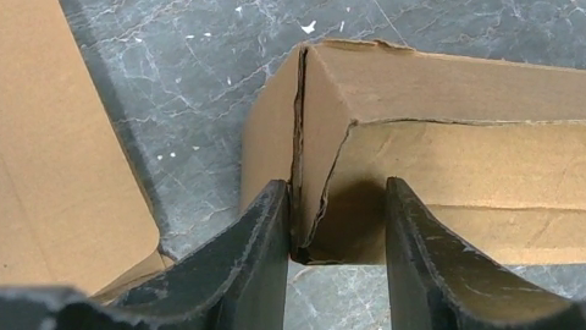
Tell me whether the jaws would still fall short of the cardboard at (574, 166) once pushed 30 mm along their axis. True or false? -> false
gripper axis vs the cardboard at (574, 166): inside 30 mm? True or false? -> false
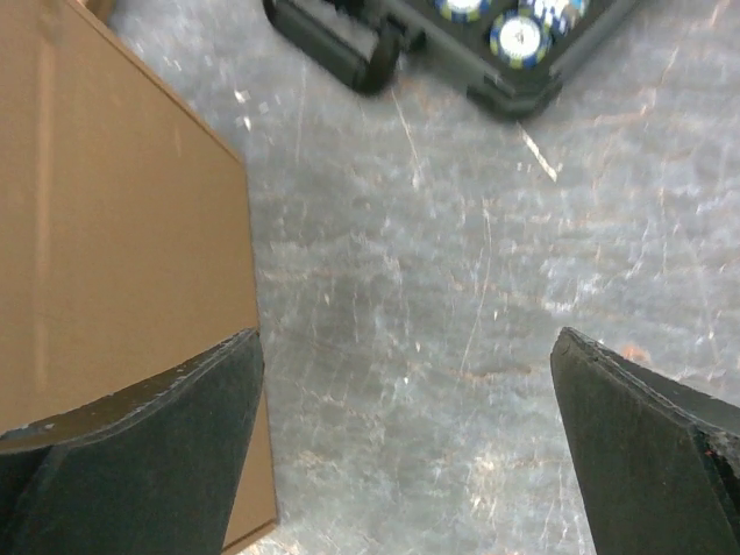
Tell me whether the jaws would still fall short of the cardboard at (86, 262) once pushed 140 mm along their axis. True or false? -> false
